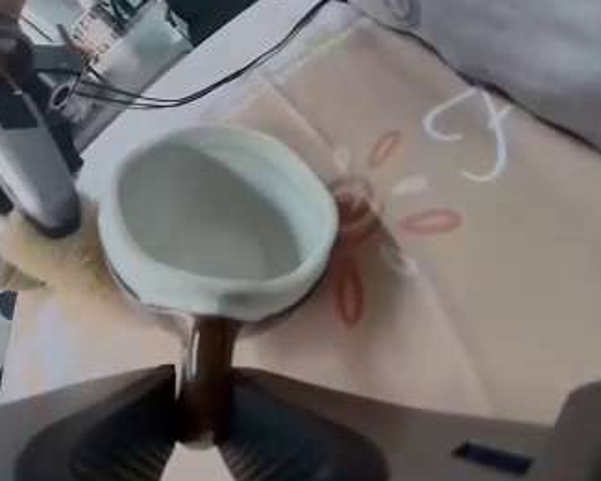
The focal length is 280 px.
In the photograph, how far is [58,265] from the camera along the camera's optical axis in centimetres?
9.2

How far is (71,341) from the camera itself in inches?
7.78

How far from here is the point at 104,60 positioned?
2928 millimetres

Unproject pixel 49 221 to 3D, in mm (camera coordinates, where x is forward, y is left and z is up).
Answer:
(89, 108, 8)

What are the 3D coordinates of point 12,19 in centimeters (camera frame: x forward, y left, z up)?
(7.5, 15.3, 13.5)

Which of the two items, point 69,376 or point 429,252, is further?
point 69,376

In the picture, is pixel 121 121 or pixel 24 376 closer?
pixel 24 376

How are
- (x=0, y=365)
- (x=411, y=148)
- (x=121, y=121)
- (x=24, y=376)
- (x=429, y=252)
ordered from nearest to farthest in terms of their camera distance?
(x=429, y=252), (x=411, y=148), (x=24, y=376), (x=121, y=121), (x=0, y=365)

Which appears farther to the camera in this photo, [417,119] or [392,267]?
[417,119]

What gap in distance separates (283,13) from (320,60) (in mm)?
145

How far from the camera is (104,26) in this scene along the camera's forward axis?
2.694 meters

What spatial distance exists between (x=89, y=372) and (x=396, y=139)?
287mm

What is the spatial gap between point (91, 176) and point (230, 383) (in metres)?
0.402

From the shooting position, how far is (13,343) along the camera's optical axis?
233 millimetres

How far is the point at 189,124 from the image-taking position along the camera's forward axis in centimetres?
27.0

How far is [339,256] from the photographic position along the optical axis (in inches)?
6.15

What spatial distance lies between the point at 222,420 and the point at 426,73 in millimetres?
236

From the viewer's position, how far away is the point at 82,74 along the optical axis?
139 millimetres

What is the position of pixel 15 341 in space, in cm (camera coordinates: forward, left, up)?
(23.4, 36.7, -15.0)

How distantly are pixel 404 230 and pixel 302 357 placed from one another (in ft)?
0.268

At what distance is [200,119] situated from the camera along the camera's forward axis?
0.267m

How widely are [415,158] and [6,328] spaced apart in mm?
2376

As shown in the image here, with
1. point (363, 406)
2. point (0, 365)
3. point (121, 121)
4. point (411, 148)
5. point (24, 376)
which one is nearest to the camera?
point (363, 406)
